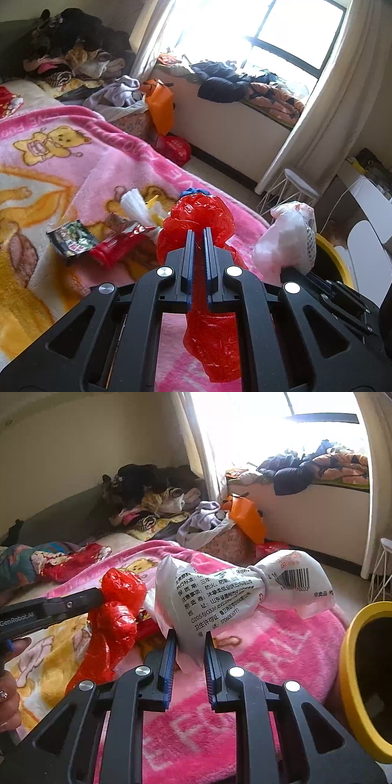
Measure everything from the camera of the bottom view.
### Compare the depth of the point at (166, 498) and the white bag near (220, 594); which is closer to the camera? Answer in a sentence.
Between the point at (166, 498) and the white bag near (220, 594), the one more in the foreground is the white bag near (220, 594).

### For this photo, is the point at (238, 687) or the point at (132, 536) closer to the camera? Answer in a sentence.
Looking at the point at (238, 687) and the point at (132, 536), the camera sits closer to the point at (238, 687).

### what is distance between the point at (212, 733) and the white bag near (220, 594)
(in cm) Answer in a sentence.
Measured in 3D, the distance from the point at (212, 733) to the white bag near (220, 594) is 16.4 centimetres.

### distance from camera to the point at (73, 567), in cm? Answer in a sentence.
The distance between the camera and the point at (73, 567) comes out to 90.1 centimetres.

### how far is it the point at (166, 498) to the point at (89, 526)
(in cm) Answer in a sentence.
The segment joining the point at (166, 498) and the point at (89, 526) has a length of 96.0 centimetres.

